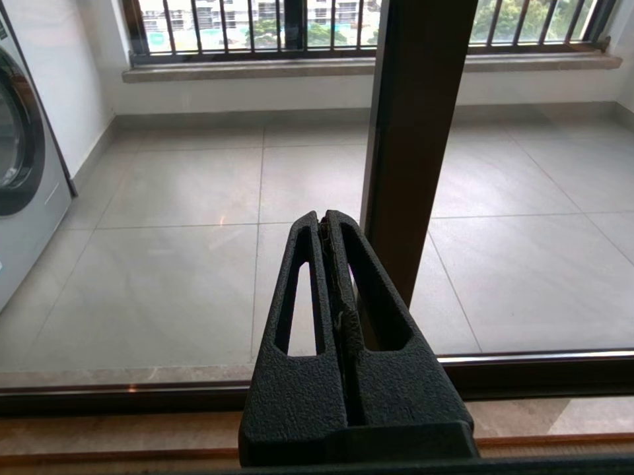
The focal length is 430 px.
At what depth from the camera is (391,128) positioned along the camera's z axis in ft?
1.598

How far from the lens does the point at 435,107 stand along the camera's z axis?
0.466 metres

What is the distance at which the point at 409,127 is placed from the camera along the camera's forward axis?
483 millimetres

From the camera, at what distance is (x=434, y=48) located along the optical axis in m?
0.428

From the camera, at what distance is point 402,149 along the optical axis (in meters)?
0.502

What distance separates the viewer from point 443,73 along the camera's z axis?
0.443 m

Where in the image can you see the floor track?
(128, 396)
